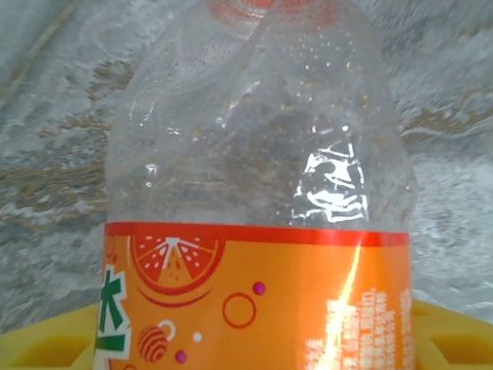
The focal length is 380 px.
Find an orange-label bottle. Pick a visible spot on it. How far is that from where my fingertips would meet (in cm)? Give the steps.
Where the fingertips would meet: at (260, 314), depth ≈ 9.3 cm
Orange-label bottle: at (218, 314), depth ≈ 5.2 cm
Ahead = object depth − fingertip depth = 5.2 − 9.3 = -4.1 cm
Right of the fingertips ≈ -0.6 cm
Down from the fingertips ≈ -1.5 cm
Straight-line distance = √(ahead² + right² + down²) = √((-4.1)² + (-0.6)² + (-1.5)²) = 4.4 cm
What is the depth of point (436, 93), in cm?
17.5
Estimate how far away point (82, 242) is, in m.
0.165
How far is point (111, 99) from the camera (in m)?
0.180
